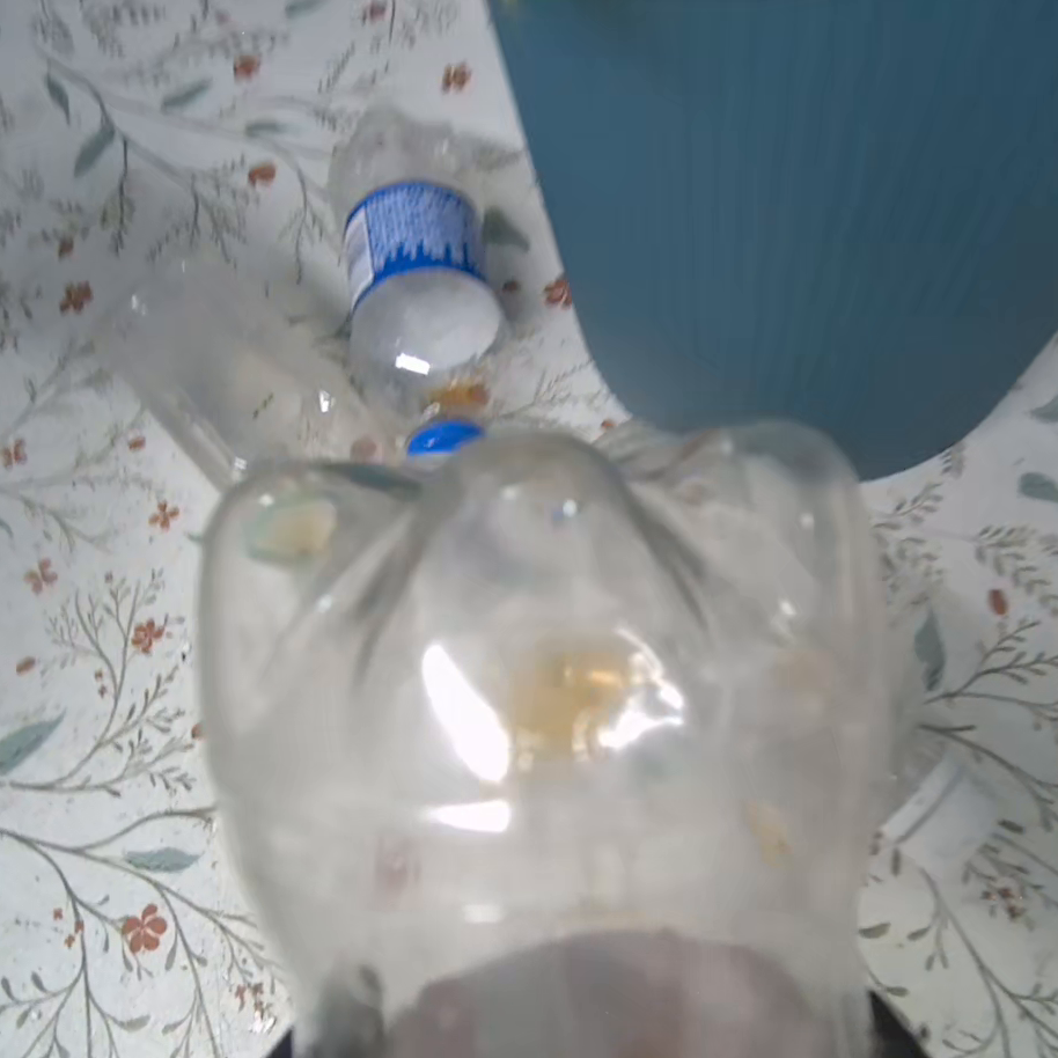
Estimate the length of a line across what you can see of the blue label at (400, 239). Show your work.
Actual size ≈ 5.3 cm
Opposite edges: (344, 251), (480, 223)
Size in the image = sqrt((480 - 344)^2 + (251 - 223)^2) = 139 px
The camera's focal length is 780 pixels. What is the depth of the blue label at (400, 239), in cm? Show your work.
Depth = focal length * actual size / size in the image = 780 * 5.3 / 139 = 29.7 cm
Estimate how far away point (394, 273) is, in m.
0.286
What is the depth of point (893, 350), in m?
0.218
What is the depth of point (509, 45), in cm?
19.0
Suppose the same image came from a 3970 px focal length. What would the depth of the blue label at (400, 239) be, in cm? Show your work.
Depth = focal length * actual size / size in the image = 3970 * 5.3 / 139 = 151.4 cm
